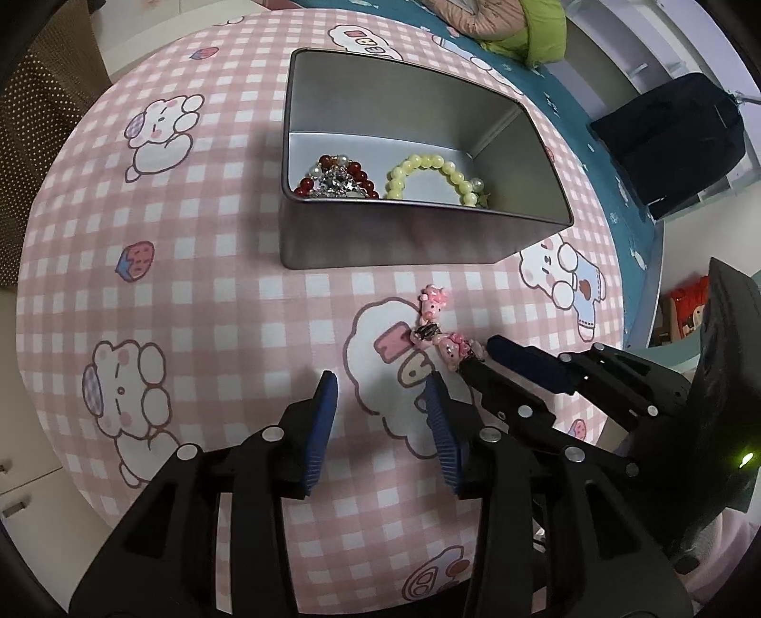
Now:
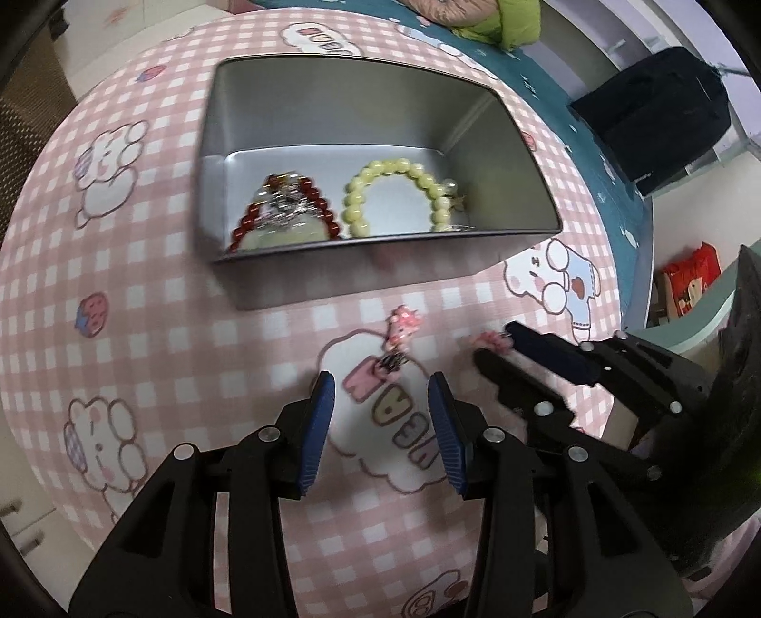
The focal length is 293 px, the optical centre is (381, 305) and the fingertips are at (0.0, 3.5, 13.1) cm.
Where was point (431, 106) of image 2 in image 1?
[463, 113]
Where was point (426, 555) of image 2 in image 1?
[433, 526]
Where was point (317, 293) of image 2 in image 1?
[358, 261]
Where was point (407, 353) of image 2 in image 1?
[433, 324]
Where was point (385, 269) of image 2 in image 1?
[419, 246]
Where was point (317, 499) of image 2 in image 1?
[338, 455]
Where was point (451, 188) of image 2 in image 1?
[478, 185]
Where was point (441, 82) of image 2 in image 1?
[473, 92]
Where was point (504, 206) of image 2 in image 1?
[523, 206]
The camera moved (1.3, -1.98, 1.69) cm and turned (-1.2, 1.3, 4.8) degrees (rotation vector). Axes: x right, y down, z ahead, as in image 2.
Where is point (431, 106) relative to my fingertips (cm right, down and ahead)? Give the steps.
Match in image 1: (463, 113)
Lens distortion: too large to triangulate
Depth ≈ 13.6 cm
Right of the camera ≈ 2.8 cm
Down from the camera ≈ -11.3 cm
From the fingertips = (right, down, depth) - fingertips = (2.8, -11.3, 13.6) - (0.0, 3.5, 13.1) = (2.8, -14.8, 0.5) cm
Would the fingertips close on that exact spot? no
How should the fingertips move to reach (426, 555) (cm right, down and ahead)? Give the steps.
Match in image 1: (433, 526)
Lens distortion: too large to triangulate
Depth ≈ 12.6 cm
Right of the camera ≈ 2.7 cm
Down from the camera ≈ 15.0 cm
From the fingertips = (right, down, depth) - fingertips = (2.7, 15.0, 12.6) - (0.0, 3.5, 13.1) = (2.7, 11.5, -0.5) cm
Would the fingertips close on that exact spot? no
